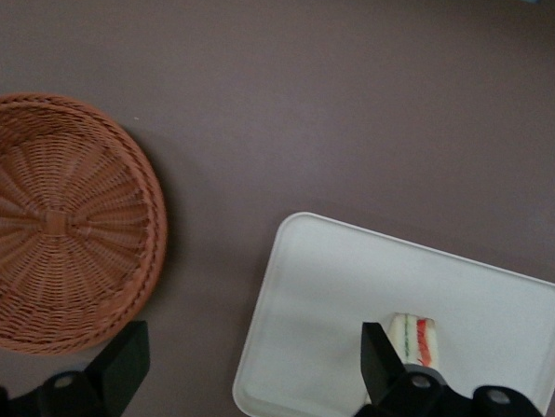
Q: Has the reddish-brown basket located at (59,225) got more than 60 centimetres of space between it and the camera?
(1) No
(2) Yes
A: 1
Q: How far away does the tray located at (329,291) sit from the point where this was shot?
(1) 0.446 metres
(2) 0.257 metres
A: 1
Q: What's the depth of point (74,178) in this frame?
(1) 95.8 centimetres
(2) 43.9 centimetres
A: 2
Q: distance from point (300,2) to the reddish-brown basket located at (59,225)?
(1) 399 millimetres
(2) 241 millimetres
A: 1
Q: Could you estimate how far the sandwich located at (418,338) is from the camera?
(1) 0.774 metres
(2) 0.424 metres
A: 2
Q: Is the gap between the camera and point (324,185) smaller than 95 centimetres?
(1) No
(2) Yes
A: 2
